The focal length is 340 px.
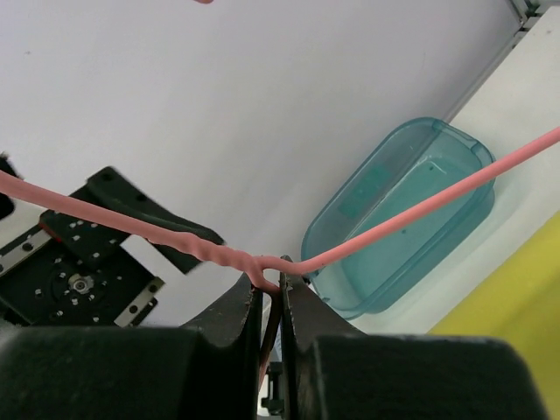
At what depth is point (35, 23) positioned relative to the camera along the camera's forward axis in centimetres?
47.5

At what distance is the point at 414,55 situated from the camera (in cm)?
64.5

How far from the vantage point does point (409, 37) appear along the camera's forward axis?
0.62 metres

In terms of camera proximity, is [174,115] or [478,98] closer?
[174,115]

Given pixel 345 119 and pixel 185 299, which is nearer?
pixel 345 119

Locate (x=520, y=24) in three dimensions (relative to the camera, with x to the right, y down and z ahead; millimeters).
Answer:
(468, -368, 660)

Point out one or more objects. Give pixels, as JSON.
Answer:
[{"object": "trousers", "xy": [516, 306]}, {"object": "hanger", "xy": [394, 222]}]

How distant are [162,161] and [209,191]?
106 mm

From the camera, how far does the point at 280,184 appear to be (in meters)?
0.71

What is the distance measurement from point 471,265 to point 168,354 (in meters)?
0.57

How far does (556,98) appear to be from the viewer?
0.52 meters

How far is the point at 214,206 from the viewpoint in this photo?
69.9cm

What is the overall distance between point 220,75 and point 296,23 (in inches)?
5.96

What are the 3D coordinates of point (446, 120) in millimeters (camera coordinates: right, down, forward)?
(343, -191, 701)

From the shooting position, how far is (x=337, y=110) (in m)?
0.66

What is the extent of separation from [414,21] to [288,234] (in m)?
0.48

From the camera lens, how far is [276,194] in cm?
72.4

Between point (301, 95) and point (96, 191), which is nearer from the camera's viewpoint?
point (96, 191)
